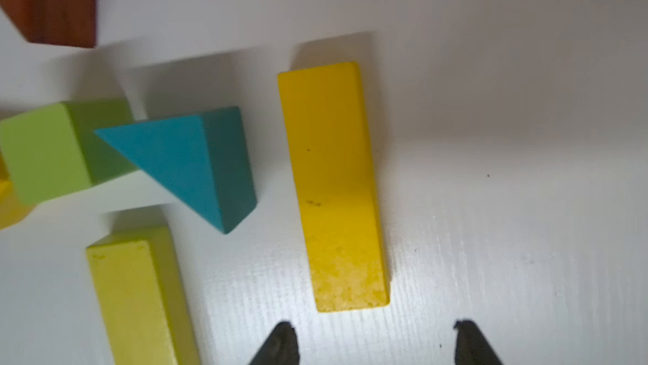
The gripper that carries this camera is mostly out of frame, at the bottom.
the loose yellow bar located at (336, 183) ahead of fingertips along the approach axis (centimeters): 6
